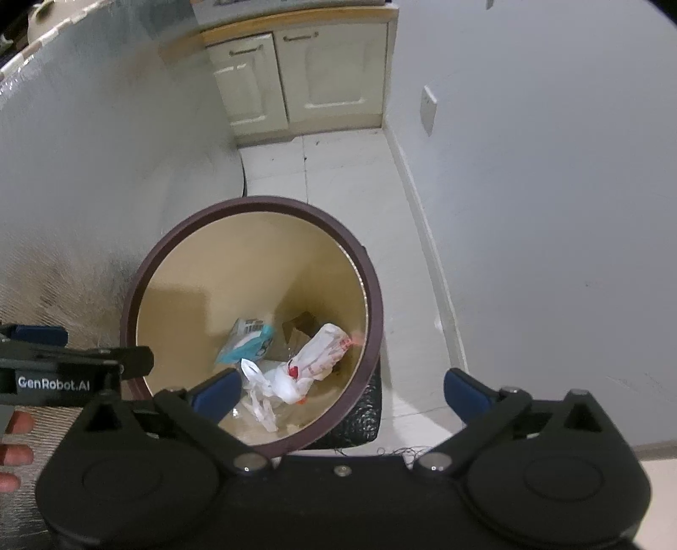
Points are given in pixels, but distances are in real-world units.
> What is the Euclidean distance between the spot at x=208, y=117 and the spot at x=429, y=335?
About 82.5cm.
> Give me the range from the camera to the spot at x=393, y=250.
About 88.2cm.
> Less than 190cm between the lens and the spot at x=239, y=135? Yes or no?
Yes.
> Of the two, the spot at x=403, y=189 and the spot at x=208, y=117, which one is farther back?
The spot at x=403, y=189.
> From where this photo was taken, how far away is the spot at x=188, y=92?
About 56.0cm.
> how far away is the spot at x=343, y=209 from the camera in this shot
About 94.0cm.
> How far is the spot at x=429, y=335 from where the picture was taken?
About 78.4cm.
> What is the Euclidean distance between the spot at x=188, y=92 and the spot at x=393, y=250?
About 69.2cm.
